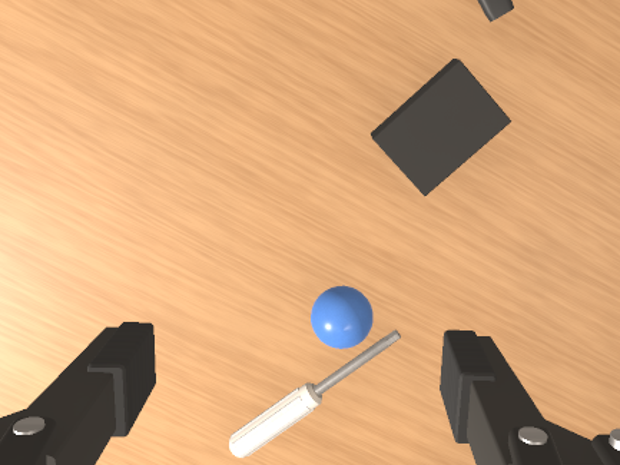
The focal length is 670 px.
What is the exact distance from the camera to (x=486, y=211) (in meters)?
0.459

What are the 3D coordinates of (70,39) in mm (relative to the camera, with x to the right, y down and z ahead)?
(-153, -124, 440)

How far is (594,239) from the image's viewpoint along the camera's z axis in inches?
18.17

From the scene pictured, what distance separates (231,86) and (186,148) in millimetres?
51

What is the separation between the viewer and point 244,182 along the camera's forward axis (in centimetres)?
46.2

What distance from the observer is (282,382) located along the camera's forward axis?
50.3 centimetres

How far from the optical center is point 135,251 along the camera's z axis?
47.9 centimetres

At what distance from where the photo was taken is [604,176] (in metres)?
0.449

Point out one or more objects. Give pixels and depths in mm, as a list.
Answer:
- block [440,126]: 419 mm
- ball [341,316]: 442 mm
- screwdriver [297,404]: 486 mm

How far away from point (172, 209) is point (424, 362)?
0.212m

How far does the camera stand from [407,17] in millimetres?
426

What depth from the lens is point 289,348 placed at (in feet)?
1.623

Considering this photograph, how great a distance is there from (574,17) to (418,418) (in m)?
0.305

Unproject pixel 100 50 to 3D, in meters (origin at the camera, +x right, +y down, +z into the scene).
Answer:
(-0.134, -0.117, 0.441)
